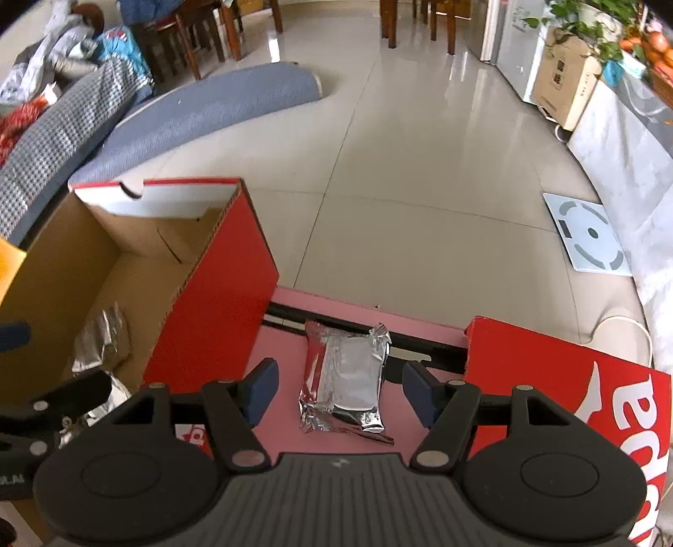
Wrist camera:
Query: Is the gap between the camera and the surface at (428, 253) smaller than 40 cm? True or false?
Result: false
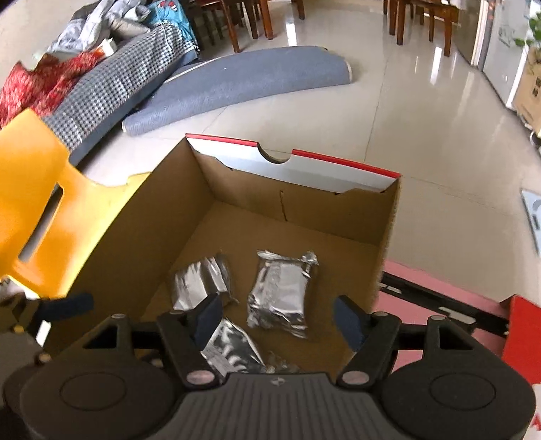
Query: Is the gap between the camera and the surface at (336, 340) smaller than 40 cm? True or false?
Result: true
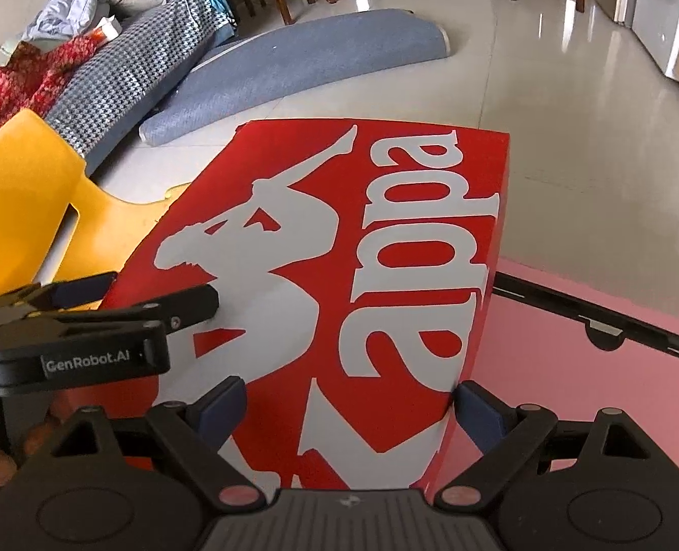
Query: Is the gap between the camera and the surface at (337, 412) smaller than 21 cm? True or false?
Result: true
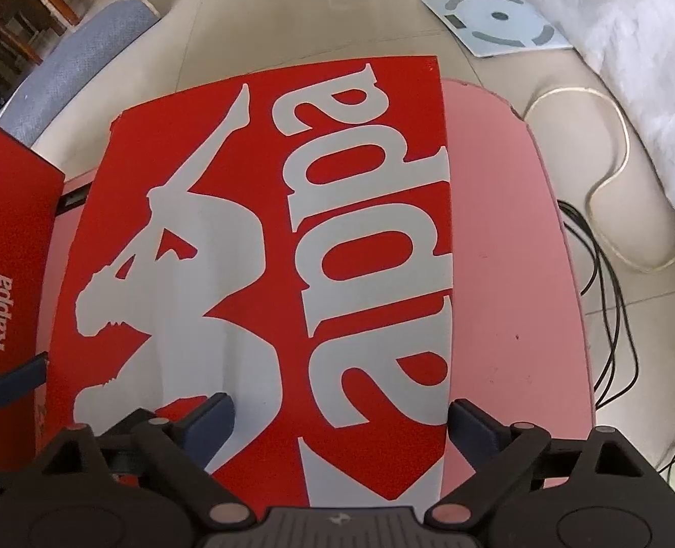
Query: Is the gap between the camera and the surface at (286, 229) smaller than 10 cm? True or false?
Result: false
